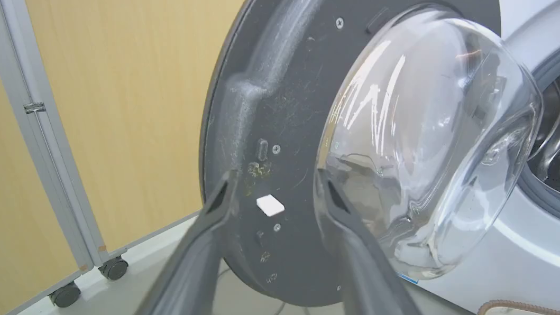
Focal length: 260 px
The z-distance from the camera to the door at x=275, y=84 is 7.5 inches.
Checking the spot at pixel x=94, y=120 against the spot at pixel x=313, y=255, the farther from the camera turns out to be the spot at pixel x=94, y=120.
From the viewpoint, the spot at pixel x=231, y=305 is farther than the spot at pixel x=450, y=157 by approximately 16.4 inches.
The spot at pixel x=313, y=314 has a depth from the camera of 24.3 inches.
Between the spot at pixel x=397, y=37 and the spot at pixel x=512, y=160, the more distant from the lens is the spot at pixel x=512, y=160.
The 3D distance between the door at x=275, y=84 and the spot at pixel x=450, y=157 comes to 6.8 inches.
